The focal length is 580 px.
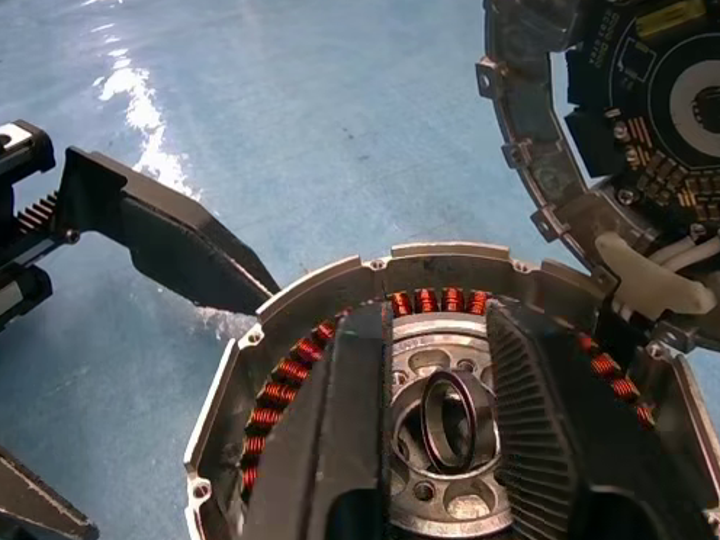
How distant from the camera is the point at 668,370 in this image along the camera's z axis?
0.371 feet

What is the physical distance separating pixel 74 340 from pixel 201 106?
0.491ft

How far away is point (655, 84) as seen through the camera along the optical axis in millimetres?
95

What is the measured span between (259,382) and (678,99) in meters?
0.10

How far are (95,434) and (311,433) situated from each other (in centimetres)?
11.2

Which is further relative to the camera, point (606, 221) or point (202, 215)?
point (202, 215)

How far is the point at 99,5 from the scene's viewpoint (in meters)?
0.42

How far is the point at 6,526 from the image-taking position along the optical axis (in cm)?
10.3

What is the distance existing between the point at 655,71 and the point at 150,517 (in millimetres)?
143

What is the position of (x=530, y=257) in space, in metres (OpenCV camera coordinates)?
(0.055, -0.004, 0.185)

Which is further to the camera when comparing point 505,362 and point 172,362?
point 172,362

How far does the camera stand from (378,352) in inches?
3.28

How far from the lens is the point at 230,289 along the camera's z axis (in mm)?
148

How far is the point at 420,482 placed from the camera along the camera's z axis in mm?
107

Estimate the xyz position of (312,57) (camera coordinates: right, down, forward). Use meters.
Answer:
(-0.027, -0.119, 0.320)

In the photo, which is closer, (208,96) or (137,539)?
(137,539)

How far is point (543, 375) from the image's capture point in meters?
0.07
